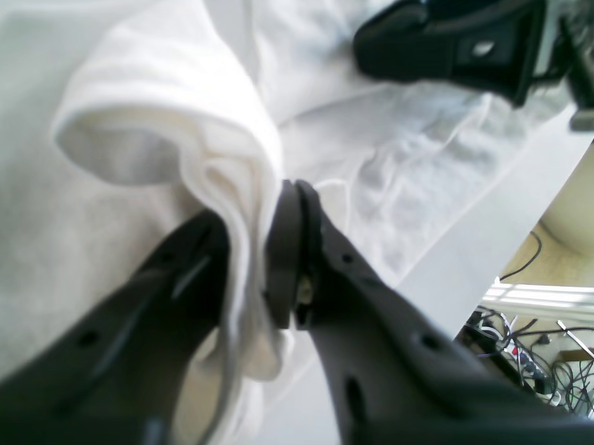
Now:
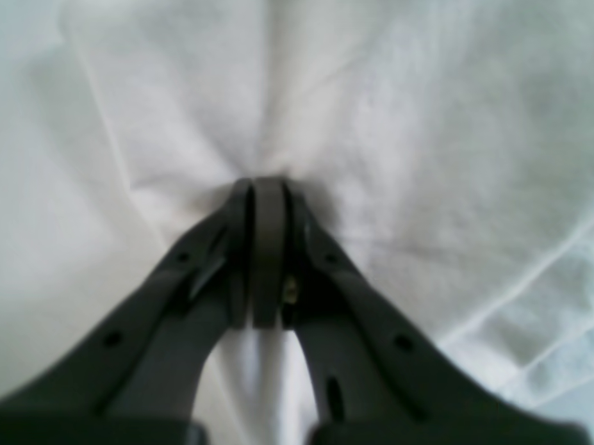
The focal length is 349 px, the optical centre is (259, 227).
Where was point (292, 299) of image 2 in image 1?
on the gripper
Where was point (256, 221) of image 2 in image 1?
moved
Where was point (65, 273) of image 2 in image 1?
out of view
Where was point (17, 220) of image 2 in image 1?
out of view
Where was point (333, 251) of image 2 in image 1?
on the gripper
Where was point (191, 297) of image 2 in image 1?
on the gripper
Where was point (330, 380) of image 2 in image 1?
on the gripper
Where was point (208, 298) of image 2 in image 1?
on the gripper
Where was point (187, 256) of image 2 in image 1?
on the gripper
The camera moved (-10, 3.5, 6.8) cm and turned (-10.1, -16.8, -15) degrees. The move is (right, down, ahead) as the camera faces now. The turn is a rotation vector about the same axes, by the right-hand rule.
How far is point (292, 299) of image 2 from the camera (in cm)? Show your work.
In image 1: it moves with the camera, so can't triangulate
Depth by eye ~ 9.8 cm
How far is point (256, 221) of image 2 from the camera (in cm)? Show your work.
In image 1: it moved, so can't triangulate
Depth by eye ~ 9.6 cm
